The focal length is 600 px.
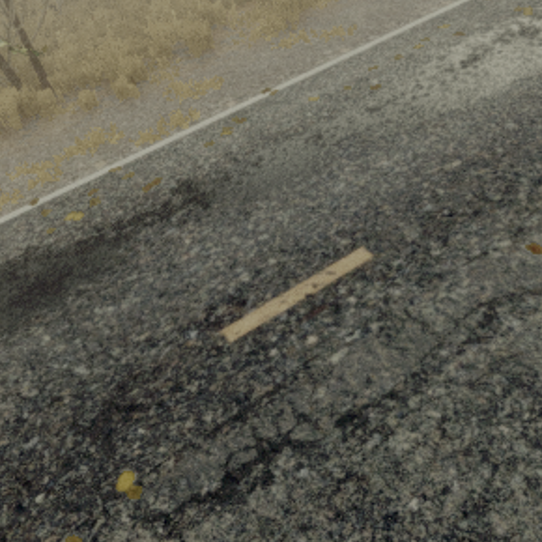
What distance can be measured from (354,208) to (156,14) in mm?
7462

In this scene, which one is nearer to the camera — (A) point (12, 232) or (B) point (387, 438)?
(B) point (387, 438)

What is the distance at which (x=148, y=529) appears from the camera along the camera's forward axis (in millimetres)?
3759

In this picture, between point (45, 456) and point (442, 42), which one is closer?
point (45, 456)

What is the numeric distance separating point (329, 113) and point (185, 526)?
5.33m

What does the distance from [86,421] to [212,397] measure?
0.98m

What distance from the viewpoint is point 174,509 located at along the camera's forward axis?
3.84 metres

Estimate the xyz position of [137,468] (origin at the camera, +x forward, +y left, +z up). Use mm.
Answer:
(4122, 942, -1405)

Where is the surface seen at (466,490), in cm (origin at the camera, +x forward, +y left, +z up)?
(360, -123, -138)

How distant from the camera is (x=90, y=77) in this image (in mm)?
9964

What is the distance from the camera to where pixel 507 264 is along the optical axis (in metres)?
4.96

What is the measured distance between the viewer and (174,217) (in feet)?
21.0

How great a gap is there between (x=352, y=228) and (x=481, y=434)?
2.41 metres

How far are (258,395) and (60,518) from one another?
5.26 ft

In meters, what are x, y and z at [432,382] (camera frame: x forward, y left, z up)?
(4.23, -1.17, -0.81)

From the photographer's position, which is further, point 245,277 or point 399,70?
point 399,70

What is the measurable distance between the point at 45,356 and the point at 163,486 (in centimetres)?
184

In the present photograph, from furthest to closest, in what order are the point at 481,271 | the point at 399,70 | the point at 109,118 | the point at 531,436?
1. the point at 109,118
2. the point at 399,70
3. the point at 481,271
4. the point at 531,436

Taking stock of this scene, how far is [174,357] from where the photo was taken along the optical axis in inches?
191

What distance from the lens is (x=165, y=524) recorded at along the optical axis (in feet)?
12.4

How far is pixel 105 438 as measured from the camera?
4.36m

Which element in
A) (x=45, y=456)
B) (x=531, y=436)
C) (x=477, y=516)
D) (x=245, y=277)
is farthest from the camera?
(x=245, y=277)

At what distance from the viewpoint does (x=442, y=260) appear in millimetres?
5128
